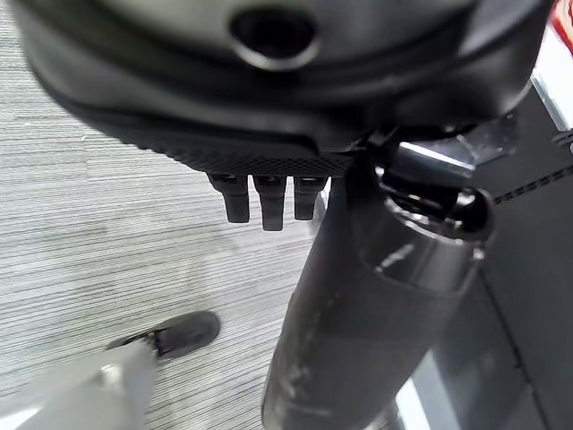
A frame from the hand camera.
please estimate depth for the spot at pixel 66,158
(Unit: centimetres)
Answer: Estimated at 53.9 cm.
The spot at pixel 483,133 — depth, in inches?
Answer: I'd say 2.3 in.
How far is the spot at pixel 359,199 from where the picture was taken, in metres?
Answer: I'd estimate 0.060 m.
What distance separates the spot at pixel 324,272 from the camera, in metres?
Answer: 0.063 m, roughly.
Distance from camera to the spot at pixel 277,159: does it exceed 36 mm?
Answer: Yes
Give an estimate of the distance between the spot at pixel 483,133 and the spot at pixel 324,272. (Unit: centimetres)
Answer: Somewhere around 4.6 cm.
